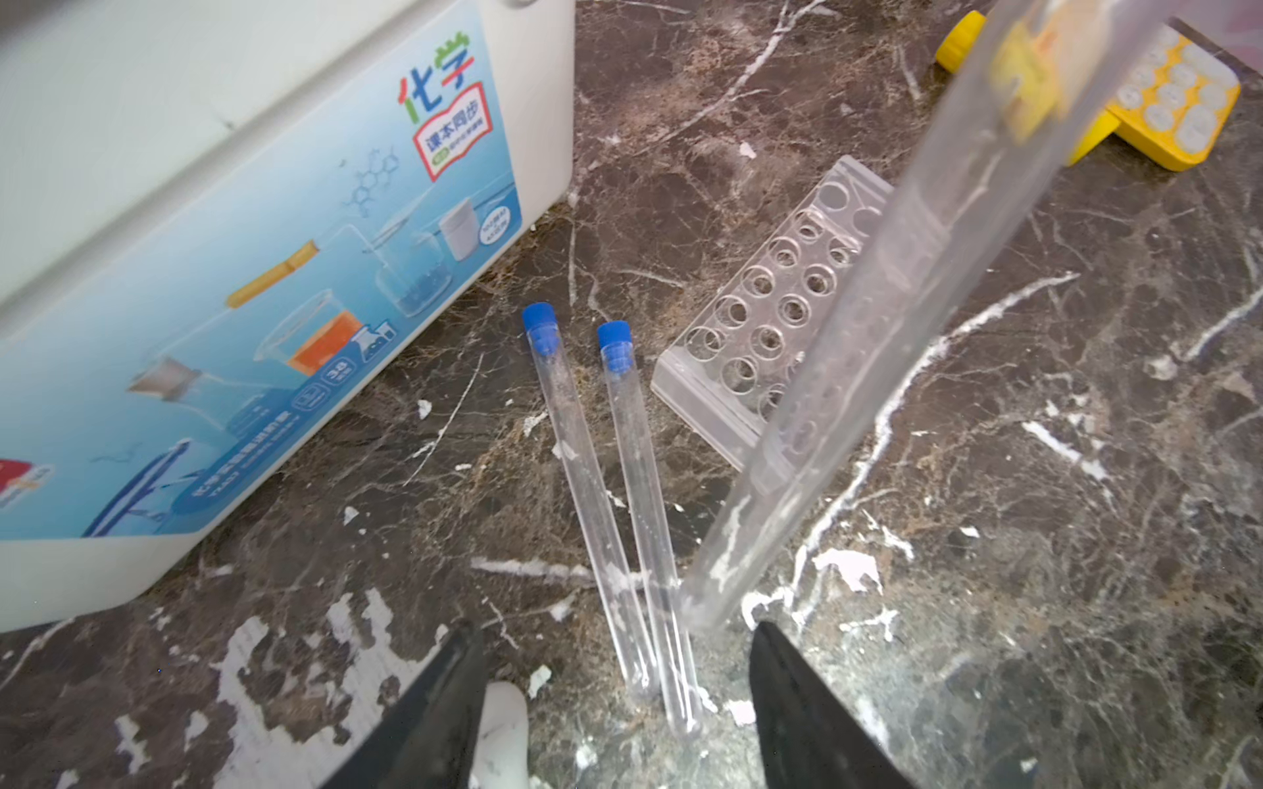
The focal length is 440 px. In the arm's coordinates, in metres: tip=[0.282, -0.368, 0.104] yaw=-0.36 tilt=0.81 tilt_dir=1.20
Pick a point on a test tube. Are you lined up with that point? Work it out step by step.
Test tube: pixel (616, 587)
Spot straight below the gripper: (607, 607)
Offset right in the image ≈ 0.003 m
Offset up in the image ≈ 0.007 m
Image right, in the arm's axes = (cos(yaw), sin(yaw)) = (cos(-0.36), sin(-0.36)) = (0.936, -0.352)
Image up, in the arm's axes = (-sin(yaw), cos(yaw)) = (0.352, 0.936)
Move = offset right * image right + offset up * image up = 0.003 * (0.936, -0.352) + 0.007 * (0.352, 0.936) = (0.005, 0.005) m
Goal = tip + move = (0.282, -0.368) + (0.005, 0.005) = (0.287, -0.363) m
Distance to move = sqrt(0.005^2 + 0.005^2) = 0.007 m
Lined up (within 0.02 m)? 0.007 < 0.02, so yes
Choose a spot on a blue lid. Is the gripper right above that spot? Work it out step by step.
Blue lid: pixel (612, 333)
Spot straight below the gripper: (607, 607)
Offset right in the image ≈ 0.002 m
Offset up in the image ≈ 0.110 m
Image right, in the arm's axes = (cos(yaw), sin(yaw)) = (cos(-0.36), sin(-0.36)) = (0.936, -0.352)
Image up, in the arm's axes = (-sin(yaw), cos(yaw)) = (0.352, 0.936)
Move = offset right * image right + offset up * image up = 0.002 * (0.936, -0.352) + 0.110 * (0.352, 0.936) = (0.041, 0.102) m
Goal = tip + move = (0.282, -0.368) + (0.041, 0.102) = (0.323, -0.266) m
Distance to move = sqrt(0.041^2 + 0.102^2) = 0.110 m
Lined up (within 0.02 m)? 0.110 >= 0.02, so no
